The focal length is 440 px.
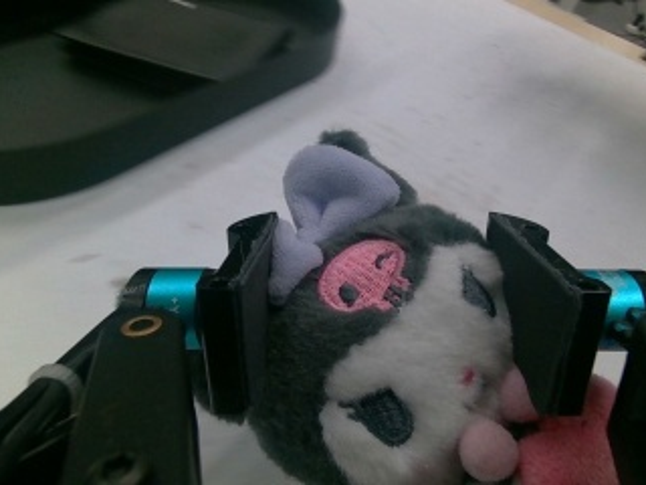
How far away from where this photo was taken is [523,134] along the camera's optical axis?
30.2 cm

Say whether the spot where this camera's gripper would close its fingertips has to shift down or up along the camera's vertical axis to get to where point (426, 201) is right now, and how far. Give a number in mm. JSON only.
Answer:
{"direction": "up", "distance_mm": 31}

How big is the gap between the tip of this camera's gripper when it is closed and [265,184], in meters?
0.131

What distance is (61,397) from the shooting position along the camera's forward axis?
0.067 m

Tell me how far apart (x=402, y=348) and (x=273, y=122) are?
206 millimetres

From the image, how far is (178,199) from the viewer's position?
216 mm

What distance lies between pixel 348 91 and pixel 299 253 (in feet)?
0.751

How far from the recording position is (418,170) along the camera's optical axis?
257 mm

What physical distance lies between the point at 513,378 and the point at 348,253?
4.3cm

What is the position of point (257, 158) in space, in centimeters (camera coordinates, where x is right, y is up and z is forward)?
(-3.6, 4.6, 24.2)

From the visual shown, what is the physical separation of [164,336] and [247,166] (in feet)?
0.588

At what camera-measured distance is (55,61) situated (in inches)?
10.49

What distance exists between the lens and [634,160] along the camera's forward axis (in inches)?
12.03

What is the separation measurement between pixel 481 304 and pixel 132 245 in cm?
15.7

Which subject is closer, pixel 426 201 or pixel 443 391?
pixel 443 391

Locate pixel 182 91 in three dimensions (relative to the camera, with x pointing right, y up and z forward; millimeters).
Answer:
(-83, 89, 262)

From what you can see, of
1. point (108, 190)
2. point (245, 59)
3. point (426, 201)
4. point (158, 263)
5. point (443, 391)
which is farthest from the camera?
point (245, 59)

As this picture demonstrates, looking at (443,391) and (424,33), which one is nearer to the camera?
(443,391)

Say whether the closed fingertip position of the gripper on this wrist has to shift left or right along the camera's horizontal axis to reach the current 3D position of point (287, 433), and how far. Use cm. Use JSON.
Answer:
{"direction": "left", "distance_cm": 2.2}

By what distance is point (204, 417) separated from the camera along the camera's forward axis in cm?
15.4

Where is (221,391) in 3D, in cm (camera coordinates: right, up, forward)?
(-1.8, -2.7, 8.1)

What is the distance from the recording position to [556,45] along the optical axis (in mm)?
415

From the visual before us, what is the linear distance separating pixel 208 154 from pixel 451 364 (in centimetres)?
19.0

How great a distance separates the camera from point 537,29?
432 millimetres

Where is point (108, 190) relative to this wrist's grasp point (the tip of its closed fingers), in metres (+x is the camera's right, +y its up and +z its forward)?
(-0.116, 0.032, 0.099)

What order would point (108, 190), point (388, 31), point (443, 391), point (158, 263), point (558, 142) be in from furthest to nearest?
point (388, 31)
point (558, 142)
point (108, 190)
point (158, 263)
point (443, 391)
